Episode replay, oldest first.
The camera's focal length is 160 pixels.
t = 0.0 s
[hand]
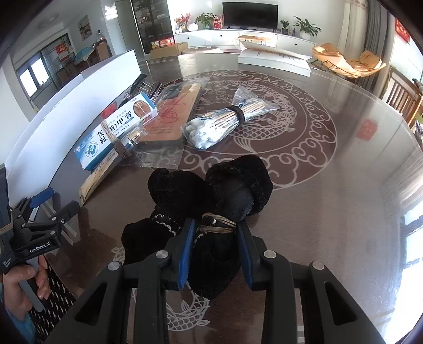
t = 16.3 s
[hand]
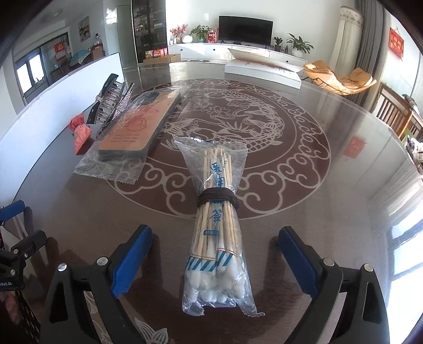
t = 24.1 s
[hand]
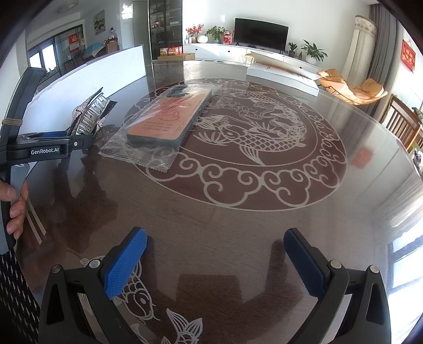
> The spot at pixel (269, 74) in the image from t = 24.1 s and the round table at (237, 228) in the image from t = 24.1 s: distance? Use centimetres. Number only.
41.8
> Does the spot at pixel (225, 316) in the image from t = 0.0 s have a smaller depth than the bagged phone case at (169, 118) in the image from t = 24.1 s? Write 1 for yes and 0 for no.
1
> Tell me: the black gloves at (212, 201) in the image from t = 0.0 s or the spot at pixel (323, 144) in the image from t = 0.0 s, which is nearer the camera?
black gloves at (212, 201) in the image from t = 0.0 s
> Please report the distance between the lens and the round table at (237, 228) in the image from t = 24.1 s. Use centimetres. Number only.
12.2
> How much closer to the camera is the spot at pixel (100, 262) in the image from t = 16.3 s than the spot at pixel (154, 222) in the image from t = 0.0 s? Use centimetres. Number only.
4.9
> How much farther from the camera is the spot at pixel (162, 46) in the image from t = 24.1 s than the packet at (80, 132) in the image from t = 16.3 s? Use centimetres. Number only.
215.5
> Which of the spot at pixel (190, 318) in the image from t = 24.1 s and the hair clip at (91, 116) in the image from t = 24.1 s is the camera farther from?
hair clip at (91, 116) in the image from t = 24.1 s
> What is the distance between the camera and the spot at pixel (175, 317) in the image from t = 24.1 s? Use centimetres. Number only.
7.9
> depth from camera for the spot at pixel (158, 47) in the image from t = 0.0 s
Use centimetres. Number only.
208.5
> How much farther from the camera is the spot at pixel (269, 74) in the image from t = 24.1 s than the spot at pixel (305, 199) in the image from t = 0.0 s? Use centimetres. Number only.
19.9
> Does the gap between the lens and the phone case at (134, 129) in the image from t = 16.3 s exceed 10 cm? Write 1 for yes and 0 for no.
1
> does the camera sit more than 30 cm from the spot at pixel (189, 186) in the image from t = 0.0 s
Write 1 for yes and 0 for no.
0
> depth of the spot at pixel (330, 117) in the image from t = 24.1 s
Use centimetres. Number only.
26.3
